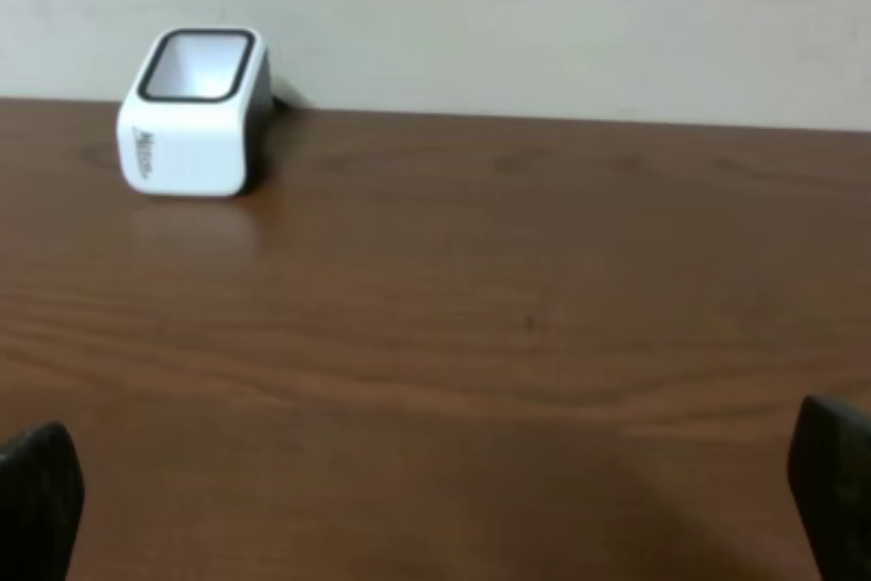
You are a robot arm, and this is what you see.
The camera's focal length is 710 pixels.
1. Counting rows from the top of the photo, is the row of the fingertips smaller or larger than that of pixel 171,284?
larger
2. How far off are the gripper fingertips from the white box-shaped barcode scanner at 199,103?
41.0 cm
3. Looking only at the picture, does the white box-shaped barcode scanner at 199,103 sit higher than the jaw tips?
yes
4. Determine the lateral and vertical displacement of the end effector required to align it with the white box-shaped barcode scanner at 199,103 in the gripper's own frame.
left: 14.6 cm, down: 5.3 cm
